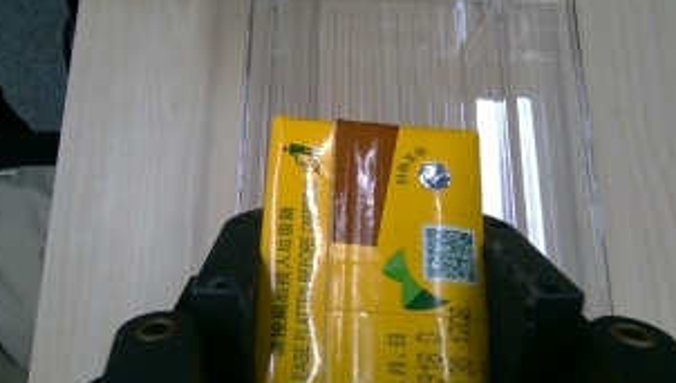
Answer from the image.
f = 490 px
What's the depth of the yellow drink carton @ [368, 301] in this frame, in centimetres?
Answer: 7.5 cm
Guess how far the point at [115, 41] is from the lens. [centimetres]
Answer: 30.7 cm
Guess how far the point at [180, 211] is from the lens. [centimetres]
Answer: 27.9 cm
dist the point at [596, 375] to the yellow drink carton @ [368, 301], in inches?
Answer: 1.2 in
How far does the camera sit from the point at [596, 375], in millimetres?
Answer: 61 mm
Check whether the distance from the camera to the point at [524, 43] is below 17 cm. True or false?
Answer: false
